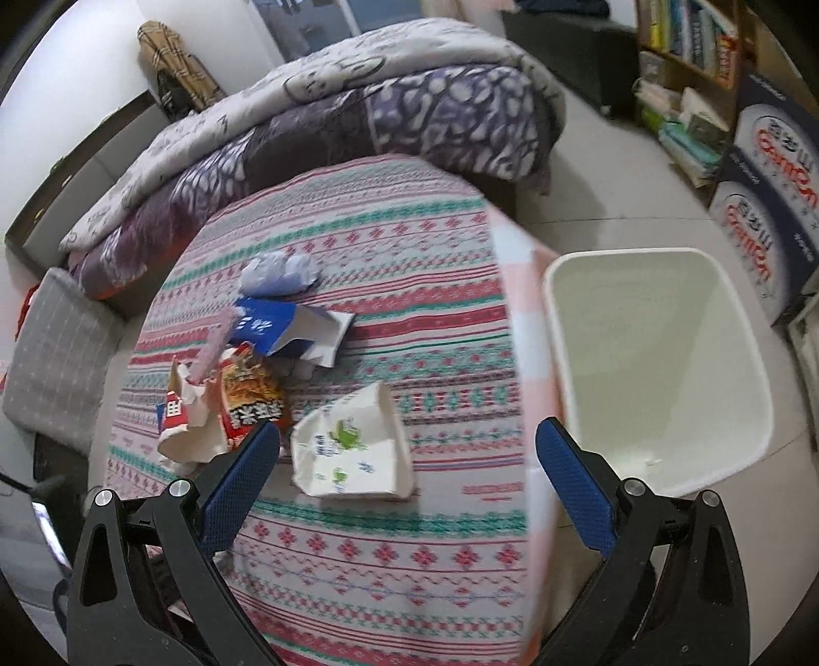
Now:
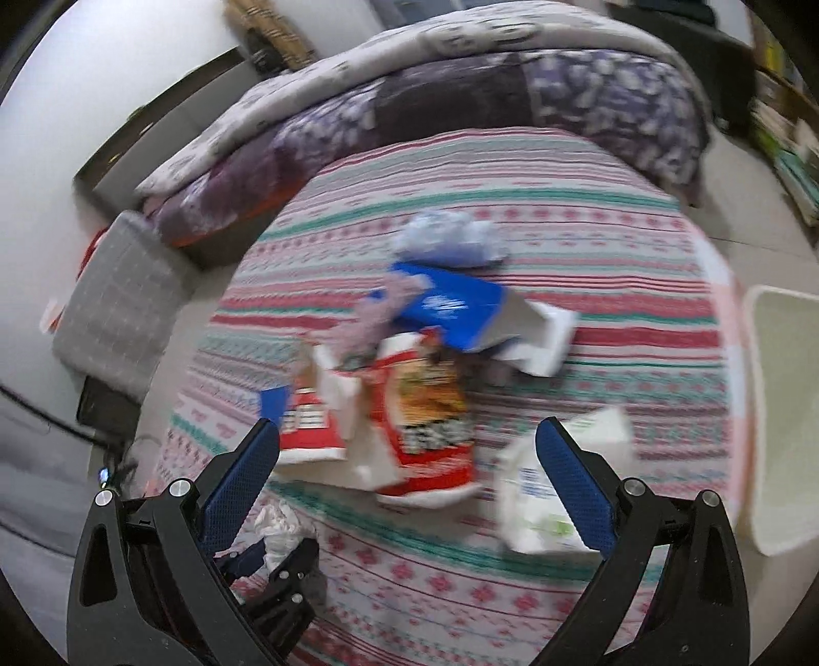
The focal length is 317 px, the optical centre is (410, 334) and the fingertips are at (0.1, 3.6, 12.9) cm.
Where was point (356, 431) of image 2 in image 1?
[208, 420]
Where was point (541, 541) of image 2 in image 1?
[325, 487]
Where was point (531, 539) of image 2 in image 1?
[319, 486]
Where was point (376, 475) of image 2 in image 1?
[223, 449]
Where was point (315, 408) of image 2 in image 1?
[174, 403]
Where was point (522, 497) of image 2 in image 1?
[316, 457]
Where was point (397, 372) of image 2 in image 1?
[224, 374]
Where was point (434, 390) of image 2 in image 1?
[244, 383]
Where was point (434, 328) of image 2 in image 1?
[244, 343]
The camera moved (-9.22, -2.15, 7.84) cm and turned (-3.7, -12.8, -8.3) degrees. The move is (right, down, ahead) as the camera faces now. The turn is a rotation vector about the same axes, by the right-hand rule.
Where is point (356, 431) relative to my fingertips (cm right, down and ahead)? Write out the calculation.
Same point in image 1: (208, 420)
Lens distortion: too large to triangulate
Estimated depth ≈ 17.2 cm
Right of the camera ≈ -3.0 cm
Down from the camera ≈ 5.5 cm
Offset = (right, down, depth) - fingertips = (-3.0, 5.5, 17.2) - (0.1, 3.6, 12.9) = (-3.1, 1.9, 4.3) cm
Between the fingers? no
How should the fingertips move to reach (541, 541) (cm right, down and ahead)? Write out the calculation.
Same point in image 1: (325, 487)
Lens distortion: too large to triangulate
Estimated depth ≈ 12.4 cm
Right of the camera ≈ 6.6 cm
Down from the camera ≈ 10.4 cm
Offset = (right, down, depth) - fingertips = (6.6, 10.4, 12.4) - (0.1, 3.6, 12.9) = (6.5, 6.8, -0.5) cm
Between the fingers? no
